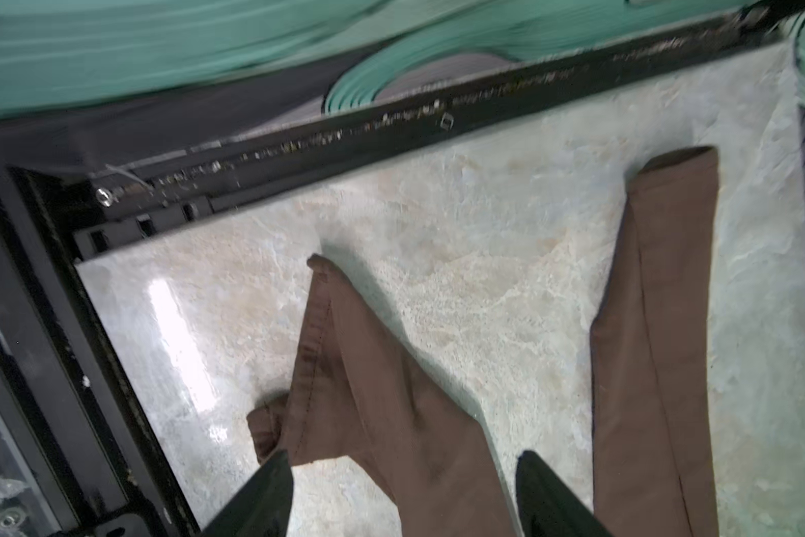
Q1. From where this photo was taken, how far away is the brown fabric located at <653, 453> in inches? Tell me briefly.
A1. About 15.1 inches from the camera.

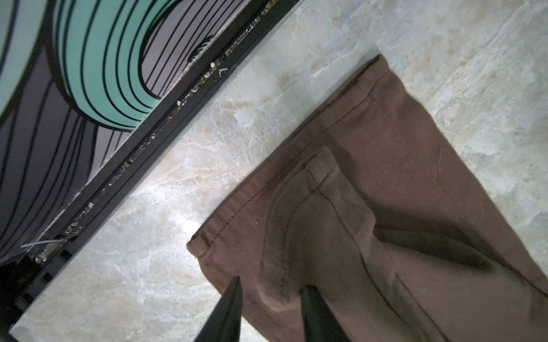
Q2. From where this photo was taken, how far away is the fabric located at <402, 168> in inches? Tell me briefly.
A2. About 6.3 inches from the camera.

